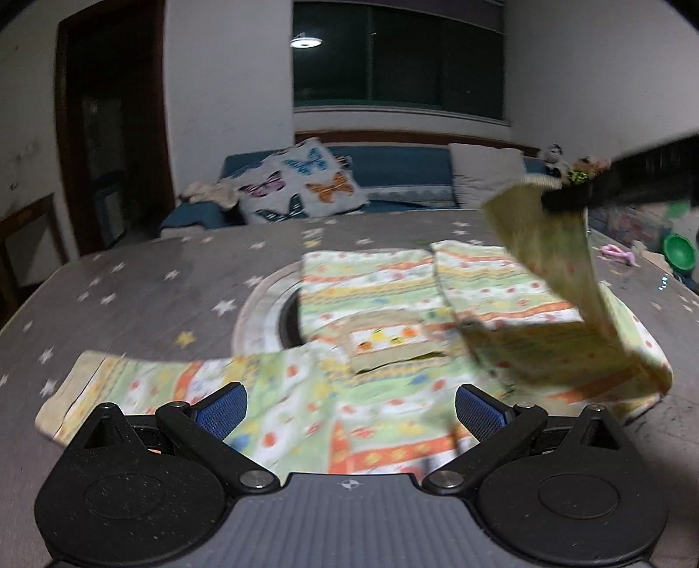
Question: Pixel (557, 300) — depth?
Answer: 321mm

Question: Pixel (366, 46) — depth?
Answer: 2062mm

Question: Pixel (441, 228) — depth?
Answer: 541mm

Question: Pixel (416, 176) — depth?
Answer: 1900mm

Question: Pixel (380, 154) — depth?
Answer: 1802mm

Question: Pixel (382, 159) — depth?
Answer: 1816mm

